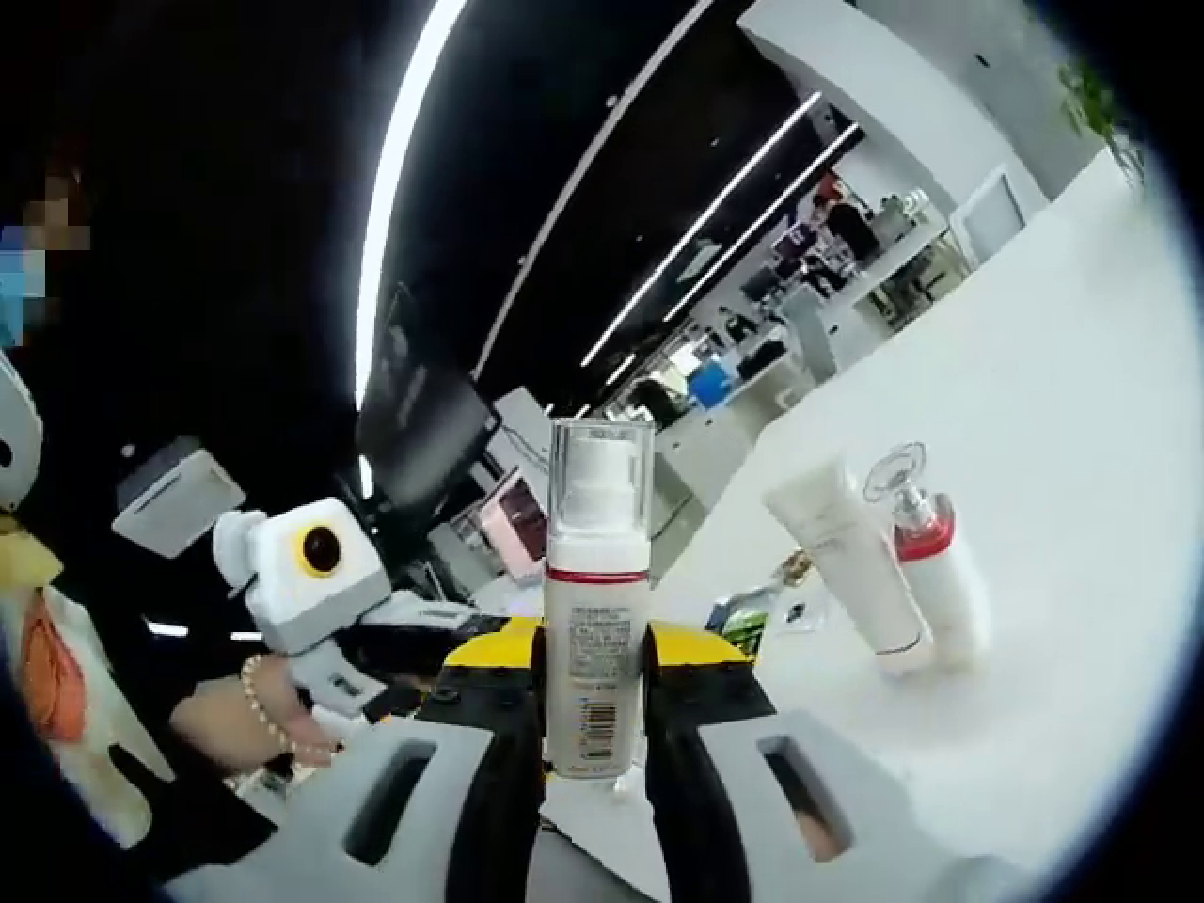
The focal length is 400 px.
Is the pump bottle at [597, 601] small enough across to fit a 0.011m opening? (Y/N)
N
